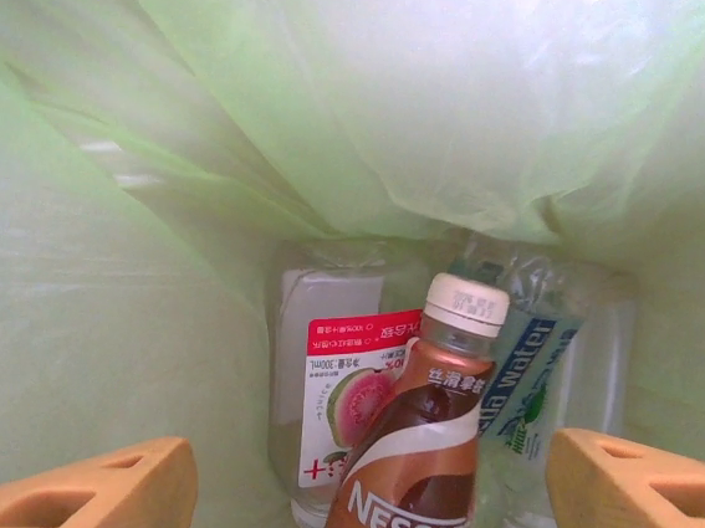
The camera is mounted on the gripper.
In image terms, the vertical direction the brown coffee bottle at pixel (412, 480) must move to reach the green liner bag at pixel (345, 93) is up.
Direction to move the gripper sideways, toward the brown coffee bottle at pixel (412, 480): right.
